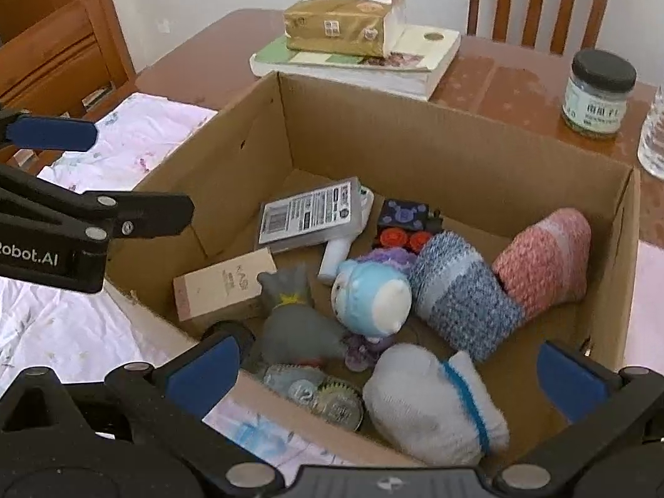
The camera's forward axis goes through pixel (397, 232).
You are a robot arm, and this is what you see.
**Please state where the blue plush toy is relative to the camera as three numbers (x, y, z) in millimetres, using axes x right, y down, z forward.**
-9, 36, 263

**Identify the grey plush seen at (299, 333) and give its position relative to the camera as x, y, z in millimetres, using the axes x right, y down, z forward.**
-54, 60, 271

